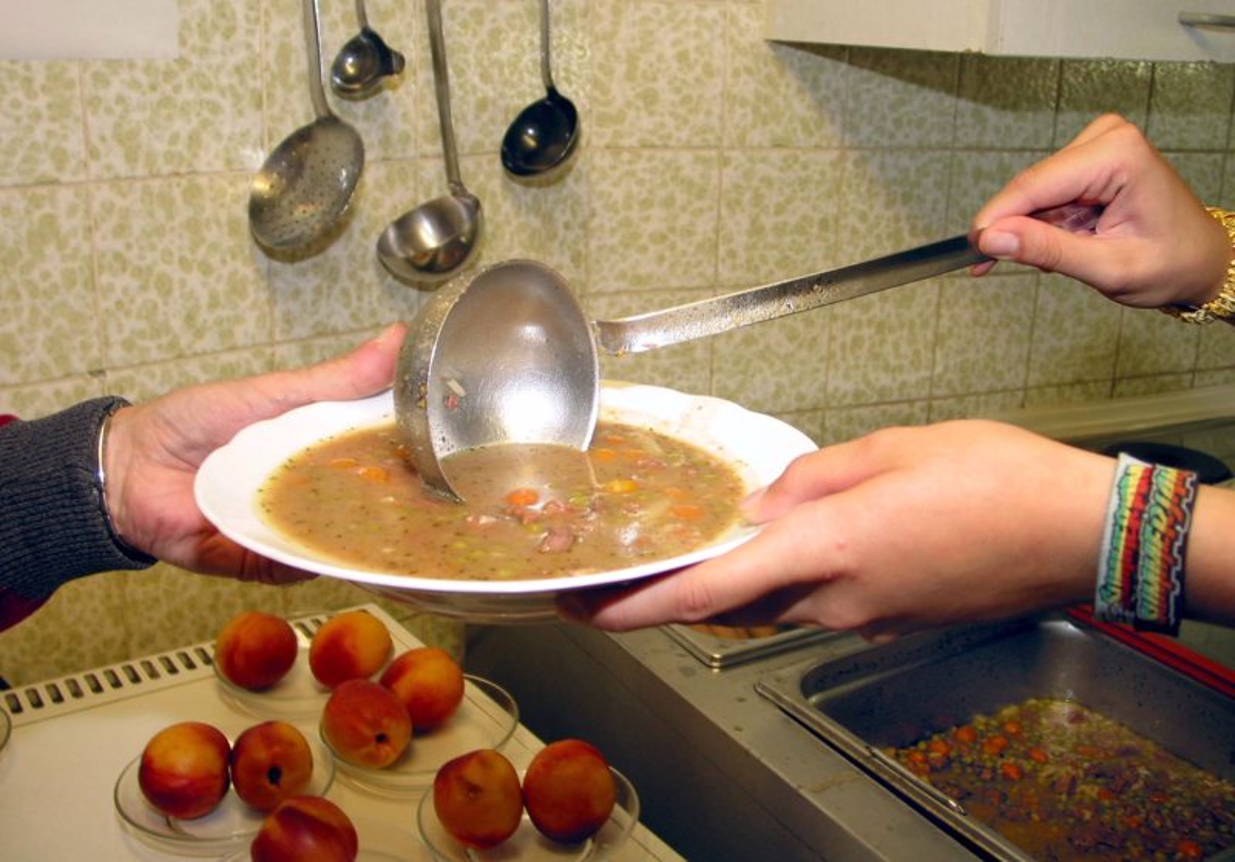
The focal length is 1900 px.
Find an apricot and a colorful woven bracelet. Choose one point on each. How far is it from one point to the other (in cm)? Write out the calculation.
Apricot: at (479, 797), depth: about 87.1 cm
Colorful woven bracelet: at (1146, 547), depth: about 75.4 cm
Difference across the image: about 29.9 cm
Depth difference = 87.1 - 75.4 = 11.7 cm
Straight-line distance = sqrt(difference across the image^2 + depth difference^2) = sqrt(29.9^2 + 11.7^2) = 32.1 cm
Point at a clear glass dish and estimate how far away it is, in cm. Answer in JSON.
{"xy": [442, 742], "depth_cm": 97.0}
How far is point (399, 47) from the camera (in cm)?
111.8
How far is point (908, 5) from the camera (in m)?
1.124
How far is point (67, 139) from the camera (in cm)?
102.5
